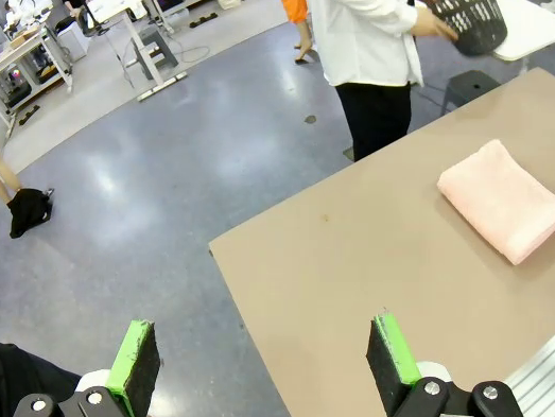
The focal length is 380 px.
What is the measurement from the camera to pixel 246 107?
106.09 inches

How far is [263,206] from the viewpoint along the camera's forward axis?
2.074 metres

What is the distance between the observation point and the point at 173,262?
6.488 feet

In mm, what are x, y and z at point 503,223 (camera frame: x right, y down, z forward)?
(445, 26, 666)

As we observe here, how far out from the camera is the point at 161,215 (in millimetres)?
2218

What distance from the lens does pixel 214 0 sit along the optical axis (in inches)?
174.36

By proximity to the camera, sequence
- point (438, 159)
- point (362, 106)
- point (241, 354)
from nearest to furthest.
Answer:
point (438, 159)
point (362, 106)
point (241, 354)

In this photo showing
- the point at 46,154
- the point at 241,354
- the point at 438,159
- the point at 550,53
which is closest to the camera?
the point at 438,159

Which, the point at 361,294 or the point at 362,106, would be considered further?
the point at 362,106

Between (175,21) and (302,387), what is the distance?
4682 millimetres

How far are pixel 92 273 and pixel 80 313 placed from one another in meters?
0.264

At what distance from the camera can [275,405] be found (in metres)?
1.425

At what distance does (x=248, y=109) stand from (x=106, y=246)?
1.350 meters

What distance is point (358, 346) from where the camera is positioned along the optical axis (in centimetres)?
64.7

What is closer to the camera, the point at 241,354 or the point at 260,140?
the point at 241,354

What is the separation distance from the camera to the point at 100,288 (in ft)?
6.510

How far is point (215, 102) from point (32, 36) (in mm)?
2466

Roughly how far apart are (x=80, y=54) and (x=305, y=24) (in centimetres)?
335.5

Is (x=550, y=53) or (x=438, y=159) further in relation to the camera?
(x=550, y=53)

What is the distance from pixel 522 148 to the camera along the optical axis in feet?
2.725

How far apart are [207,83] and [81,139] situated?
4.018 ft

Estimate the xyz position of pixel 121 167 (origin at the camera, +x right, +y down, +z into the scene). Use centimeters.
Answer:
(-113.0, -30.7, 262.4)

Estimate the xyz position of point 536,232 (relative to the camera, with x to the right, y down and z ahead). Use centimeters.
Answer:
(50.4, 4.3, 62.7)
